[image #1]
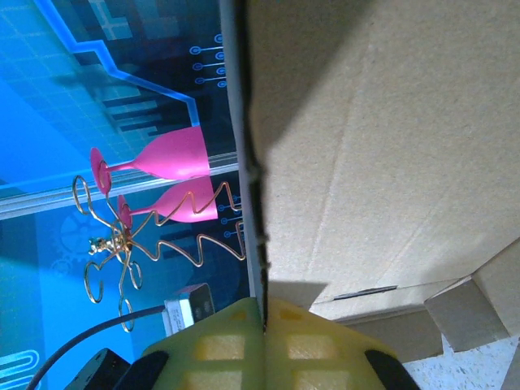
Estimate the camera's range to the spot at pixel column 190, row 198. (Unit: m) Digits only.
0.544

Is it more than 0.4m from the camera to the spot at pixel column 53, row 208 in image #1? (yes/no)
Yes.

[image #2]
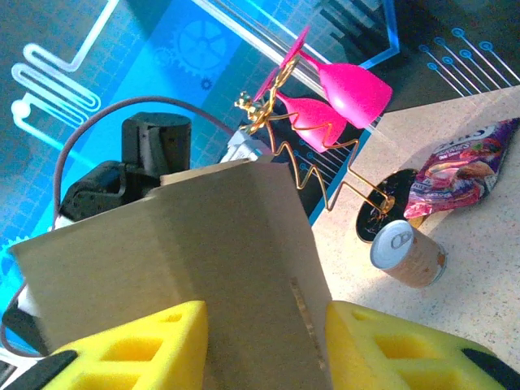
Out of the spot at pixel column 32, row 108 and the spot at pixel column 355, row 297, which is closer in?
spot at pixel column 355, row 297

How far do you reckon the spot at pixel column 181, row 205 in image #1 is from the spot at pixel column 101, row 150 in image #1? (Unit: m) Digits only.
0.292

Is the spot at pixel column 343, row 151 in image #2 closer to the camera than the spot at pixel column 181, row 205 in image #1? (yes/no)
No.

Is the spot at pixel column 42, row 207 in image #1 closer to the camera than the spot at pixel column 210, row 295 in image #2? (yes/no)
No.

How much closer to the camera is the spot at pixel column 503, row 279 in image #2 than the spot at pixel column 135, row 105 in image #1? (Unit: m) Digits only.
0.236

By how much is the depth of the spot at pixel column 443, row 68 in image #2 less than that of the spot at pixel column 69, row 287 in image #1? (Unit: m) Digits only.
0.230

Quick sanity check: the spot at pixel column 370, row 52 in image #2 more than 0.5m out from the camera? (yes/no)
Yes.

